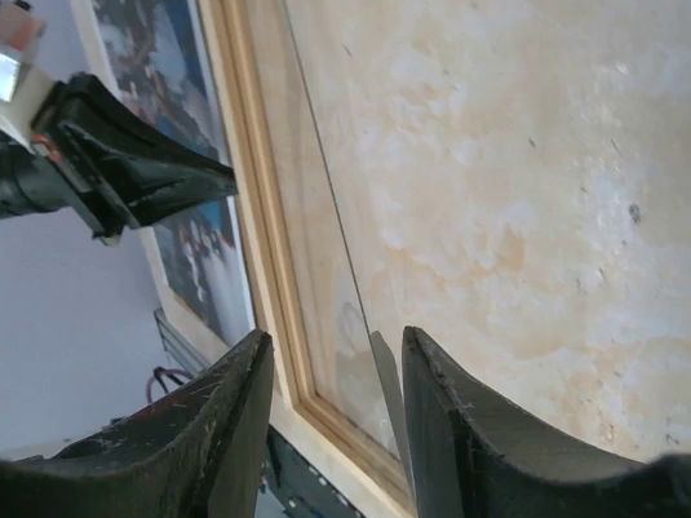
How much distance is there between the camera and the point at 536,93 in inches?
7.60

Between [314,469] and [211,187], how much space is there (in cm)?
28.6

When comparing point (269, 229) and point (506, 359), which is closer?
point (506, 359)

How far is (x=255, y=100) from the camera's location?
35.8 centimetres

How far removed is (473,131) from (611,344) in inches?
3.80

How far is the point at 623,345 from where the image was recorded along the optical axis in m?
0.198

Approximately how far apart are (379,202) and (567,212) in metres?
0.114

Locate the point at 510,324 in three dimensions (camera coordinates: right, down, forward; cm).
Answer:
(7.2, 2.9, 24.2)

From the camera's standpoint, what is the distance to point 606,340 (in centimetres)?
20.3

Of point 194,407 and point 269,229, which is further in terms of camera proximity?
point 269,229

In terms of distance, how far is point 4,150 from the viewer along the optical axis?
0.370 metres

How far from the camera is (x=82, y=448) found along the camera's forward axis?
0.241 ft

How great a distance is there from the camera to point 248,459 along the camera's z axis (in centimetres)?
11.1

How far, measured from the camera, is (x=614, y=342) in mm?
200

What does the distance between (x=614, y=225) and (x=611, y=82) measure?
0.046 metres

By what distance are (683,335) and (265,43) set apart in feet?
0.882

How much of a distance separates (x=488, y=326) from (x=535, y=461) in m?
0.193

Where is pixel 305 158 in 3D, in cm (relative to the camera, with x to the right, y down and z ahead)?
(-2.4, -6.1, 34.1)

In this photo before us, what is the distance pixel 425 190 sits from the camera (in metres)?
0.259

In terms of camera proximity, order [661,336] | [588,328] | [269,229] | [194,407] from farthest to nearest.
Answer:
1. [269,229]
2. [588,328]
3. [661,336]
4. [194,407]

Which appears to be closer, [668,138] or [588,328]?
[668,138]

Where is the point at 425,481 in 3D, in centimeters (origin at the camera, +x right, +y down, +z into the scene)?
(1.6, 4.3, 10.9)

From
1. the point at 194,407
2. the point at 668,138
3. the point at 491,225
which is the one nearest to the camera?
the point at 194,407
